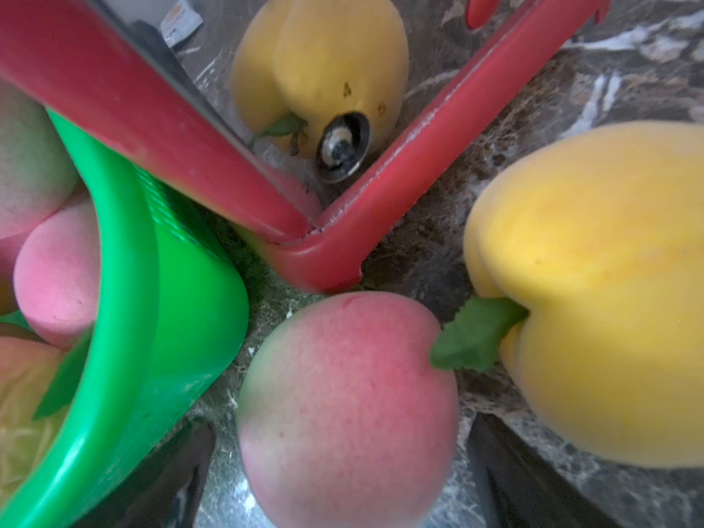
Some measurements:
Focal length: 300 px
Depth reading at the spot at pixel (x=580, y=284)? Use centimetres.
=> 6.6 cm from the camera.
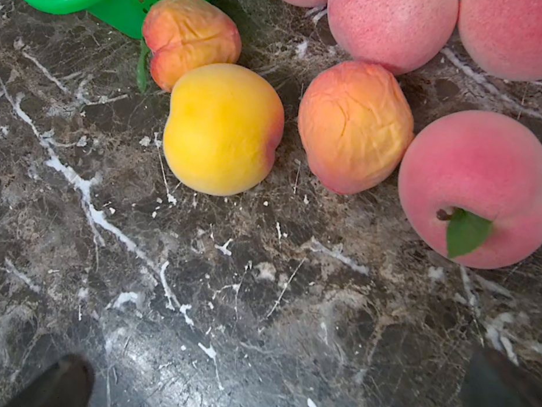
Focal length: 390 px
Depth reading at the spot at pixel (x=215, y=286)? Use centimetres.
=> 28.5 cm from the camera.
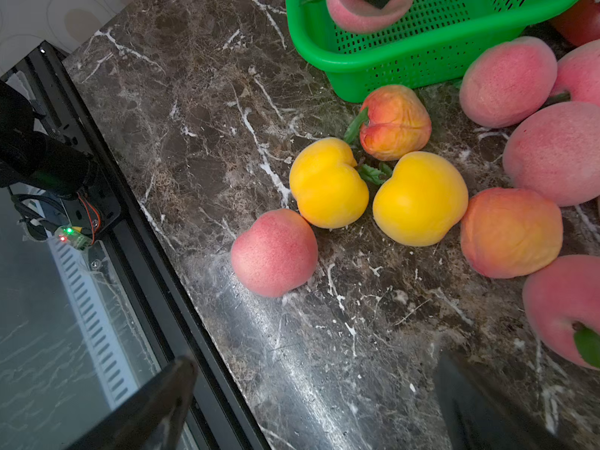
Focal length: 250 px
Depth reading at the spot at pixel (x=306, y=34)? Use centimetres.
=> 23.9 cm from the camera.
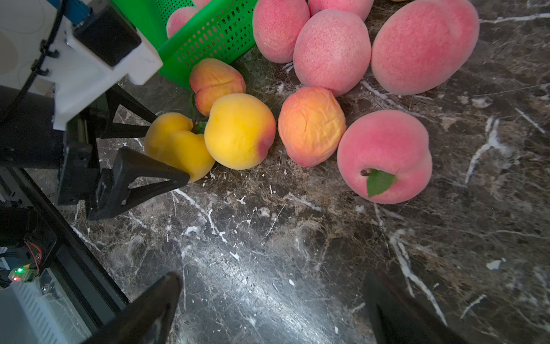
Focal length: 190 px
Depth reading at the spot at pixel (x=86, y=309)? Use centimetres.
=> 27.8 cm from the camera.
